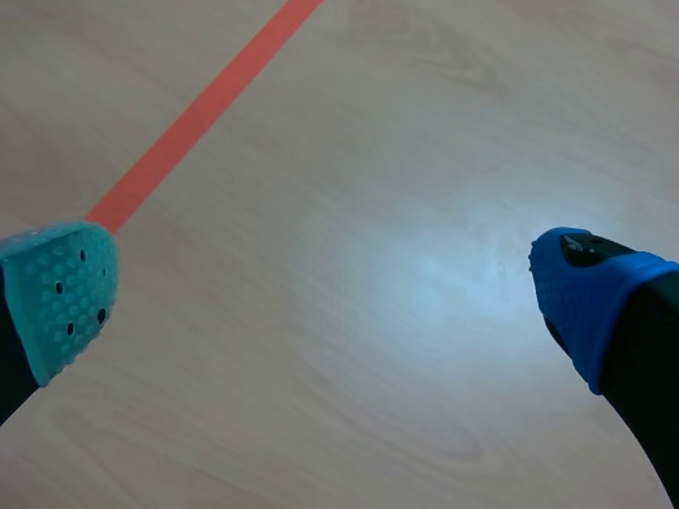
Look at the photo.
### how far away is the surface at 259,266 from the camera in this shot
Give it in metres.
0.307m

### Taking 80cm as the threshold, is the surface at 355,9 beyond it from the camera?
no

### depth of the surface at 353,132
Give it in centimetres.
34.1cm

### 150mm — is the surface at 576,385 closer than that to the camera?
no

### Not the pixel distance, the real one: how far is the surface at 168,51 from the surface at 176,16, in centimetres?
3.0cm

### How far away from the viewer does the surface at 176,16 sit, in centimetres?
35.4cm

